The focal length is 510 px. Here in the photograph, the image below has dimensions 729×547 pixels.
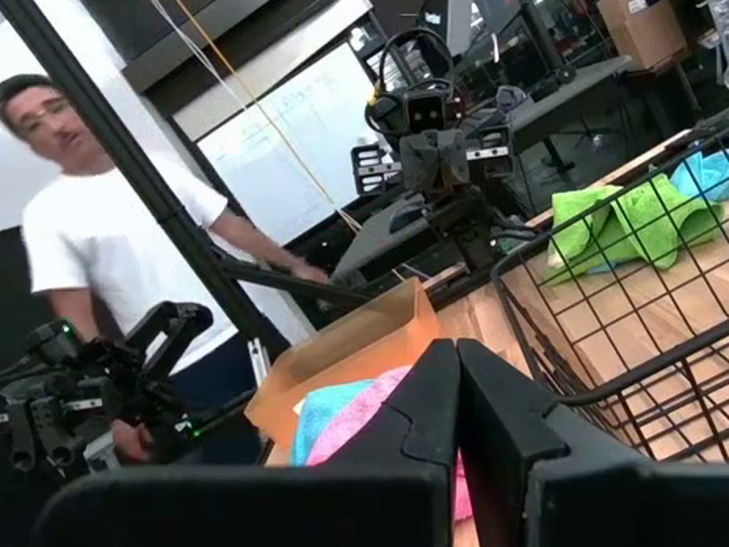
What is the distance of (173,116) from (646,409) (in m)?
4.020

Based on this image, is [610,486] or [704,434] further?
[704,434]

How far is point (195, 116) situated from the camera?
12.502ft

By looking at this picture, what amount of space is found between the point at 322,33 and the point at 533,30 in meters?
2.773

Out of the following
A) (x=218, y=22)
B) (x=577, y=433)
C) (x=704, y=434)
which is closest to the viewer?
(x=577, y=433)

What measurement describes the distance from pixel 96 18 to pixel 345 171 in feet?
6.567

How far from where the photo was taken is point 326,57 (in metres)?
3.638

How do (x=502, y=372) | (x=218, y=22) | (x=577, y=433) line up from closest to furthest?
(x=577, y=433), (x=502, y=372), (x=218, y=22)

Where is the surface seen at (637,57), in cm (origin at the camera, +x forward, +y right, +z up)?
(220.6, 124.8, 99.2)

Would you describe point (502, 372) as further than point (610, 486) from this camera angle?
Yes

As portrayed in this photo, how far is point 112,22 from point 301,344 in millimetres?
3787

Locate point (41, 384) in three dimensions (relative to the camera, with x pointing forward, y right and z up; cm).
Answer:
(64.3, -38.3, -13.3)

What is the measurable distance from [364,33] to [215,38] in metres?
1.042

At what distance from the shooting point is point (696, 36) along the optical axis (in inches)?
81.83

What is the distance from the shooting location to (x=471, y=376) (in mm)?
85

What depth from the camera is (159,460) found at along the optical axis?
2.921ft

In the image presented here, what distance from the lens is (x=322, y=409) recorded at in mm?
507

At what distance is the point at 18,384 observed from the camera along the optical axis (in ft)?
2.181

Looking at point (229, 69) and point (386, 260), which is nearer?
point (386, 260)

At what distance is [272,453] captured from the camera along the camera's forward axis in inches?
26.71

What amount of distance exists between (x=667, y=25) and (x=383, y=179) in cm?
224.0

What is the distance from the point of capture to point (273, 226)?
3.919m

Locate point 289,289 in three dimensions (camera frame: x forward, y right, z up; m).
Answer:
(0.822, -0.116, -0.025)
